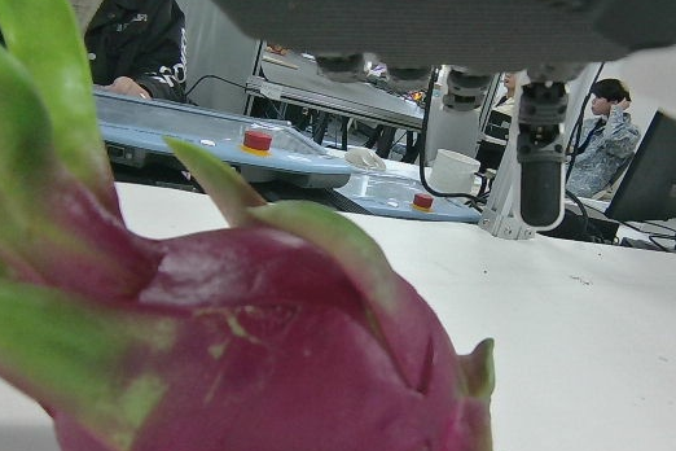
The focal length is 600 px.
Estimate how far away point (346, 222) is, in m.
0.156
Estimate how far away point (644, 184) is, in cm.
94.1
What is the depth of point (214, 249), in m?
0.158
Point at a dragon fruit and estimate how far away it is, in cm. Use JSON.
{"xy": [253, 406], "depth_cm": 13.4}
